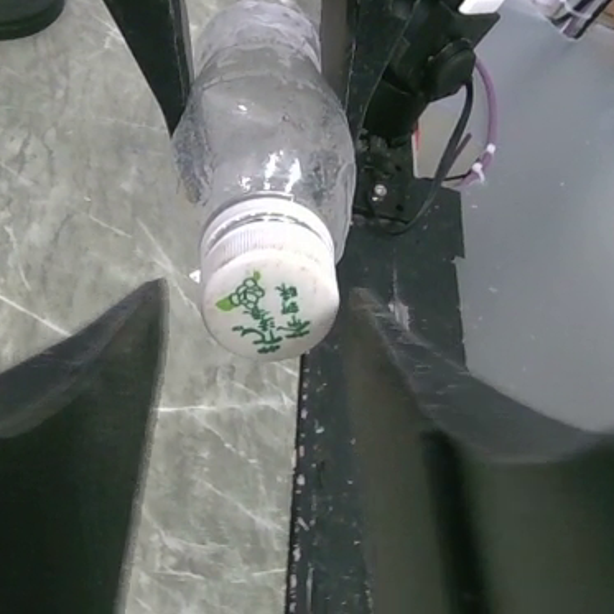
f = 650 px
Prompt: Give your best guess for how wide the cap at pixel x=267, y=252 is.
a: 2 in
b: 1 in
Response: b

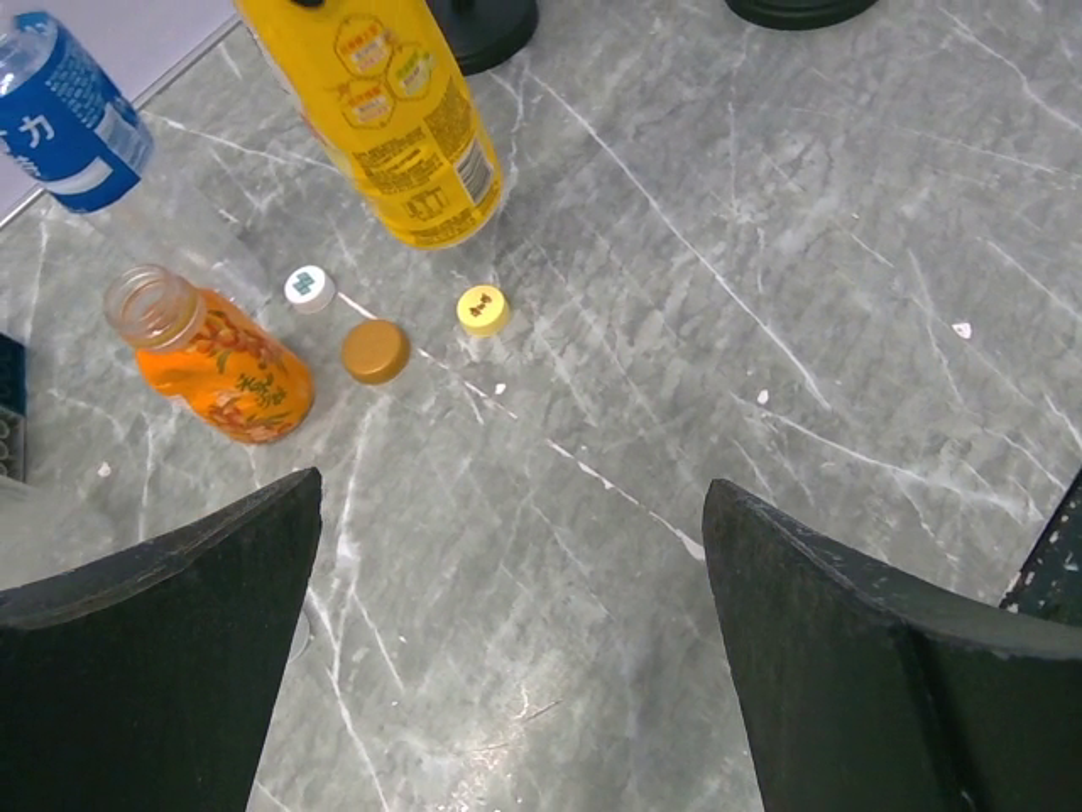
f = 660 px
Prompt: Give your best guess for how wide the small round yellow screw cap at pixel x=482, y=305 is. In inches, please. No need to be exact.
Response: 1 in.

